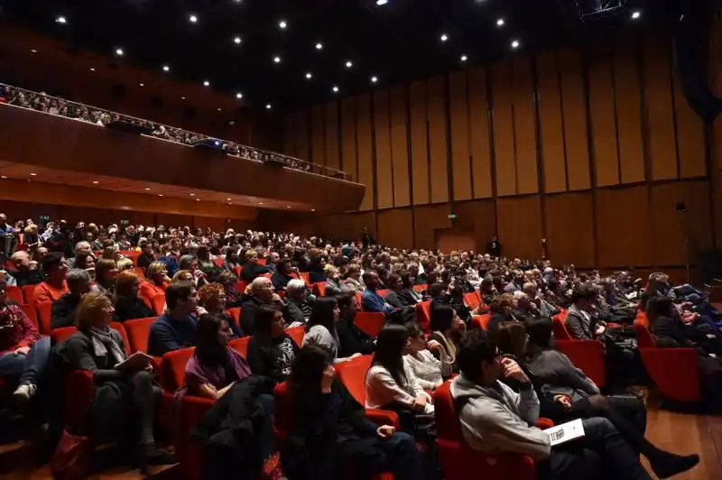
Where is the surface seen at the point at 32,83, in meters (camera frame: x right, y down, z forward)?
(-7.70, -3.67, 11.52)

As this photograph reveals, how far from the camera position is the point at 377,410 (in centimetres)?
217

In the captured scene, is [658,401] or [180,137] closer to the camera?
[658,401]

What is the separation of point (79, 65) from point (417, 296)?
10931 millimetres

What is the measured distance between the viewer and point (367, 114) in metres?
15.3

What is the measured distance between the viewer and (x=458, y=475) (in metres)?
1.85

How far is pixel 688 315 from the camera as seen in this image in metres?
3.97

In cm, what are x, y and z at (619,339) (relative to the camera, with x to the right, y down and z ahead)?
(207, 80, 394)

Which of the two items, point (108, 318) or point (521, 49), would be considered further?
point (521, 49)

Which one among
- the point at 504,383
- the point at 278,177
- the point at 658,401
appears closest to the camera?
the point at 504,383

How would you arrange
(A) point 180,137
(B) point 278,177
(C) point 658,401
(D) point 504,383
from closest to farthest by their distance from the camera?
(D) point 504,383, (C) point 658,401, (A) point 180,137, (B) point 278,177

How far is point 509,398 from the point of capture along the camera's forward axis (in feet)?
6.39

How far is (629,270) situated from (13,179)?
13679 millimetres

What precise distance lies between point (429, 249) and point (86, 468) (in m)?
12.4

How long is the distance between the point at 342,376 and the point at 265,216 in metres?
14.7

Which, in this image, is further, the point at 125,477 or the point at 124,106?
the point at 124,106

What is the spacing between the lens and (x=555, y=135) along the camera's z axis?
1228 centimetres

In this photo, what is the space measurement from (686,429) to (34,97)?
9.95 m

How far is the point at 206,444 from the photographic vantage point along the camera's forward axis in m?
1.81

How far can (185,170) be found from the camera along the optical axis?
10.9m

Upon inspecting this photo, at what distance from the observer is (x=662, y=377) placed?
3.38 meters

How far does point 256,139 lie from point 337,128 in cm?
280

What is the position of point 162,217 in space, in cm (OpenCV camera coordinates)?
(-558, -62, 1386)
